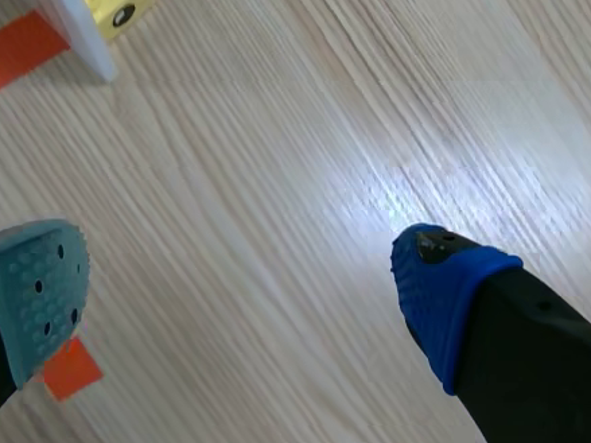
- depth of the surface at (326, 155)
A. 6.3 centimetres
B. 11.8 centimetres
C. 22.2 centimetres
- C
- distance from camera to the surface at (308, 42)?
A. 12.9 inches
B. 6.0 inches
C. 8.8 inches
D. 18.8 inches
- C
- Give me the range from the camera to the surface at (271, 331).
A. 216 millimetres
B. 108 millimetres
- A
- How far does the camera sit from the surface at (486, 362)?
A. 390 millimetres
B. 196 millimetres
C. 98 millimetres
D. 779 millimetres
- C
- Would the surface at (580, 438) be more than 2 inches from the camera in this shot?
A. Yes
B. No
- A
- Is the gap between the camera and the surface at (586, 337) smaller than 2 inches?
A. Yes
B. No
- B
